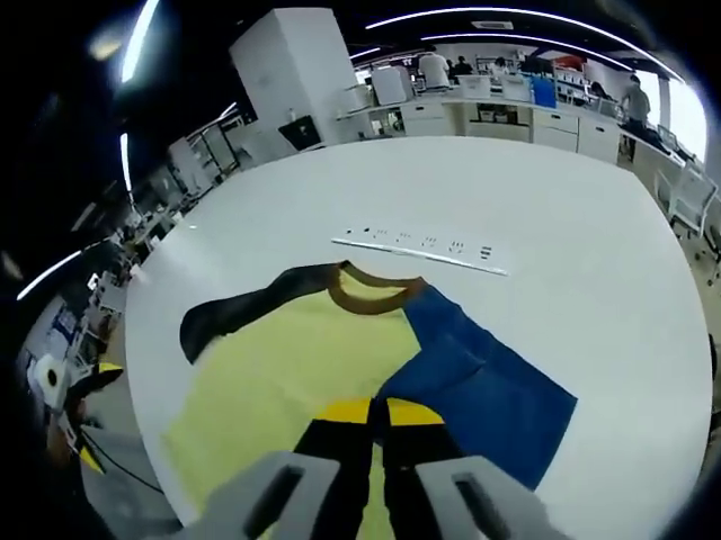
Operator: what is distance between the blue sleeve located at 486,389 and pixel 453,306
Robot: 10.4 cm
Operator: In the actual world, pixel 282,440 is how far from the brown collar located at 372,296?
Robot: 20.7 cm
Operator: Could you figure out which of the blue sleeve located at 486,389 and the brown collar located at 372,296 is farther away?
Robot: The brown collar
Operator: How far back from pixel 453,306 is pixel 466,225 along the optical axis?
Robot: 9.2 cm
